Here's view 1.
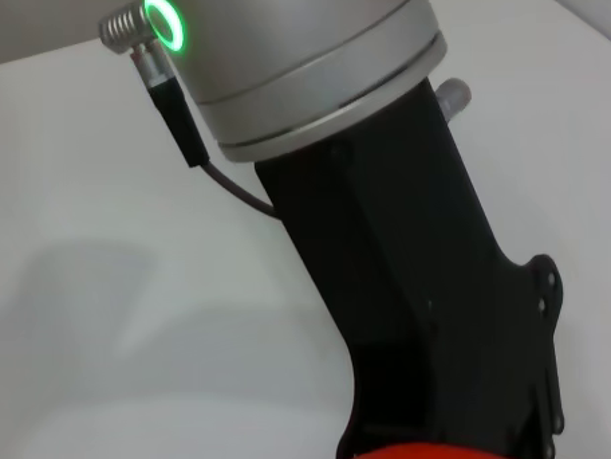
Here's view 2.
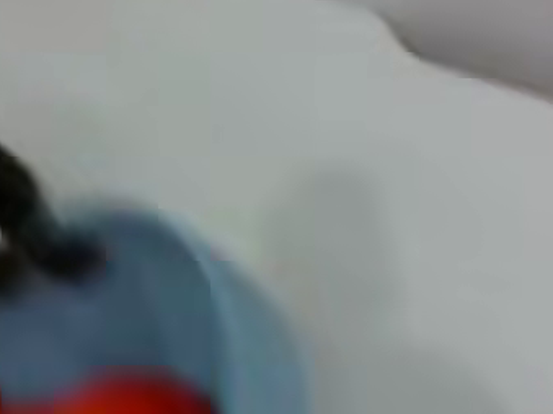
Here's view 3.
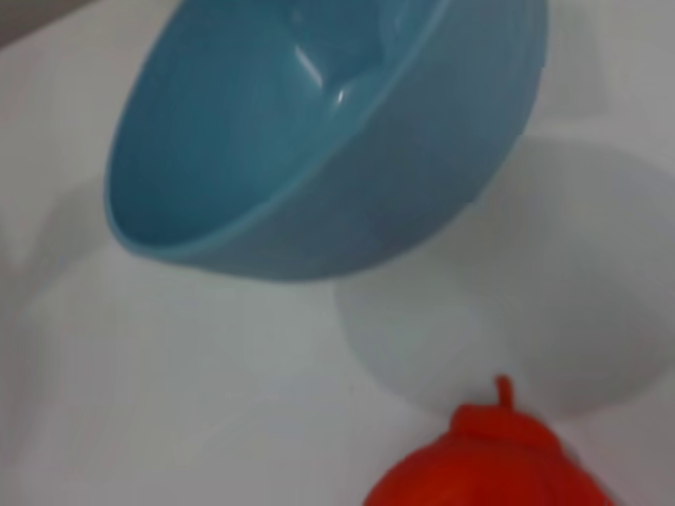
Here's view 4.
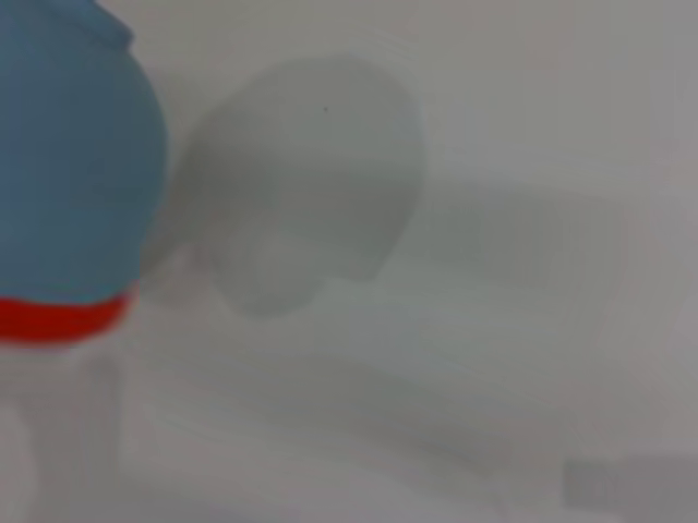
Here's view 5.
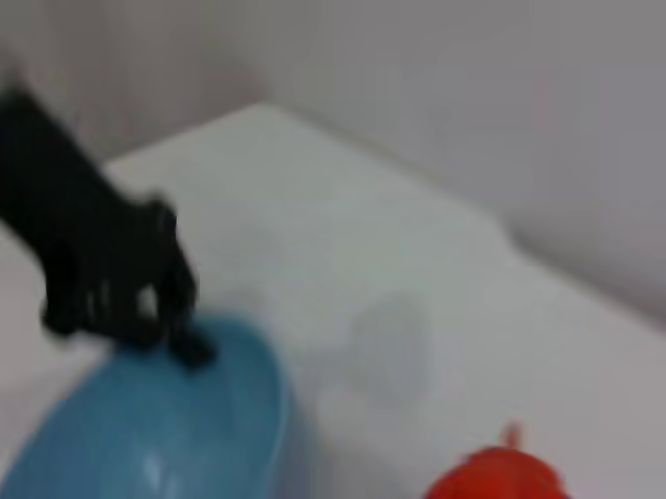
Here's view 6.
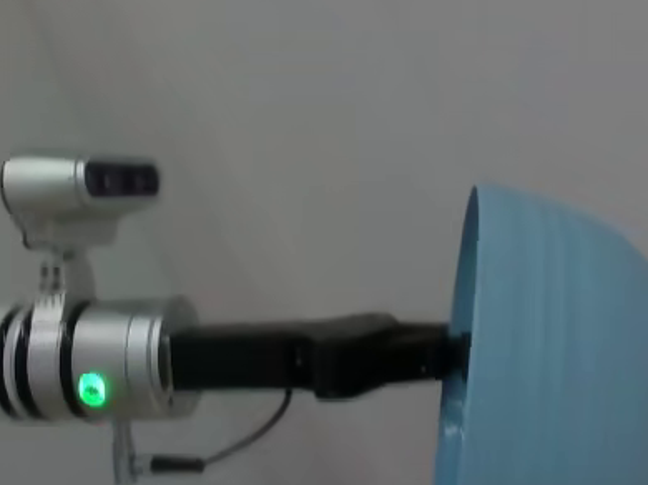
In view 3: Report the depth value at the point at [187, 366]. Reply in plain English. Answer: The depth is 28.4 cm.
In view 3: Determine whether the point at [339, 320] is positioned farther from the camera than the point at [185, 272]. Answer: no
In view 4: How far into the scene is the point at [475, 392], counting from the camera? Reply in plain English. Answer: Roughly 28.0 cm from the viewpoint.
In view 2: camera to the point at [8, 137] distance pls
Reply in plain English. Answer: Somewhere near 60.6 cm.
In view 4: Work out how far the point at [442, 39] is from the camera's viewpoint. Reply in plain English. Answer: The point at [442, 39] sits about 34.1 cm away.
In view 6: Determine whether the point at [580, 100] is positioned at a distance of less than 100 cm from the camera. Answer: yes
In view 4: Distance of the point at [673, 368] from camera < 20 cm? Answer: no
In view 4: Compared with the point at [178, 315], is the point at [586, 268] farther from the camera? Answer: no
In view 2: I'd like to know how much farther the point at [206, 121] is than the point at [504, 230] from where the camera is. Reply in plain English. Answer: About 11.1 cm.
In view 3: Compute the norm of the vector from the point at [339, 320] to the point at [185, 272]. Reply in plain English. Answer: That's roughly 9.1 cm.
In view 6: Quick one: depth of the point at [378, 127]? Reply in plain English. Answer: Somewhere near 76.2 cm.
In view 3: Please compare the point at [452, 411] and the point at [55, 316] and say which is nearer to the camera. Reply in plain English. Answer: The point at [452, 411] is in front.
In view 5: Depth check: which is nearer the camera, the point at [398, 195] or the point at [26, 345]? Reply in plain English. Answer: That would be the point at [26, 345].
